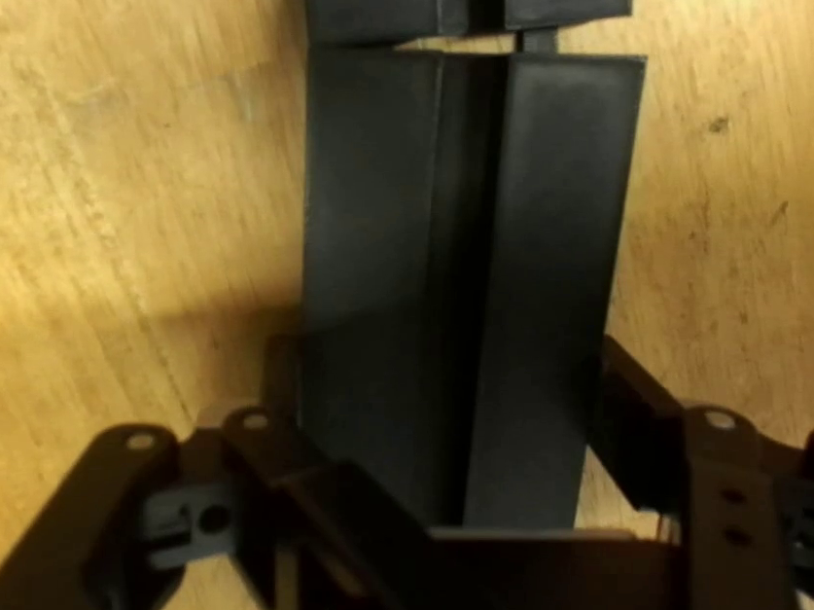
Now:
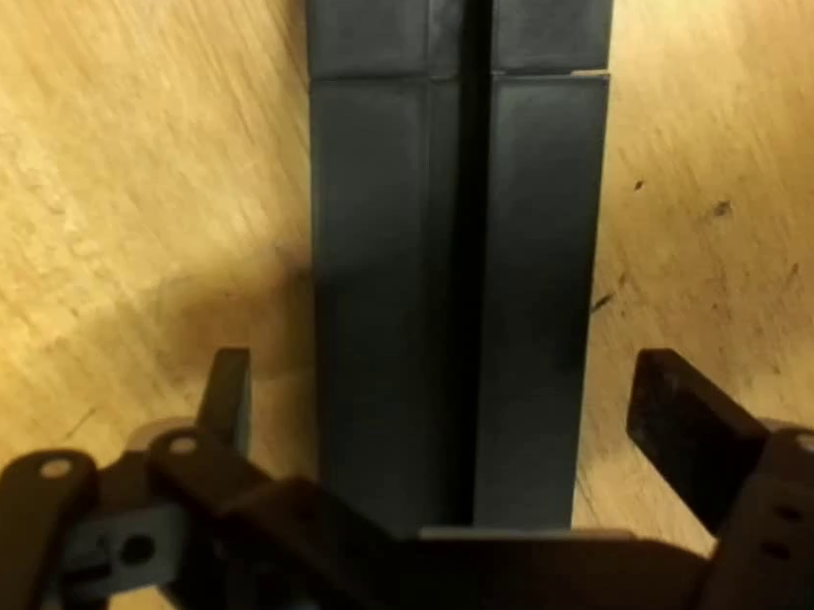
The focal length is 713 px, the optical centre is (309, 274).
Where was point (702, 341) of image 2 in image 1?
[673, 272]
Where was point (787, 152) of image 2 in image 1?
[797, 72]
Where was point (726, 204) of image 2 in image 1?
[724, 121]
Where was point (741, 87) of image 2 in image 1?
out of view
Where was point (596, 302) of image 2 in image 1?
hidden
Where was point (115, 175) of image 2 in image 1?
out of view
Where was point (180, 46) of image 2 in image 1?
out of view
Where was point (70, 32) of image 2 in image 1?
out of view
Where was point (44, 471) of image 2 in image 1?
on the gripper
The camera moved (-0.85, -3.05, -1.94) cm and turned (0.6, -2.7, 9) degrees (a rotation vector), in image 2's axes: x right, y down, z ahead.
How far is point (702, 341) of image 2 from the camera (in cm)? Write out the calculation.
Same point in image 1: (673, 272)
Lens distortion: small
Without the rotation = (673, 272) rotated by (-0.6, 2.7, -9) degrees = (712, 218)
Shift in y = 218 - 341 = -123 px
Pixels from centre = 218 - 274 = -56 px
Depth = (focal length * move down - pixels from centre * move ahead) / shift = (713 * (-3.05) - (-56) * (-1.94)) / (-123) = (-2174.65 - 108.64) / (-123) = -2283.29 / (-123) = 18.6 cm
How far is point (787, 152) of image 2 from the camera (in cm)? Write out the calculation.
Same point in image 1: (797, 72)
Lens distortion: small
Without the rotation = (797, 72) rotated by (-0.6, 2.7, -9) degrees = (807, -5)
Shift in y = -5 - 152 = -157 px
Pixels from centre = -5 - 274 = -279 px
Depth = (focal length * move down - pixels from centre * move ahead) / shift = (713 * (-3.05) - (-279) * (-1.94)) / (-157) = (-2174.65 - 541.26) / (-157) = -2715.91 / (-157) = 17.3 cm
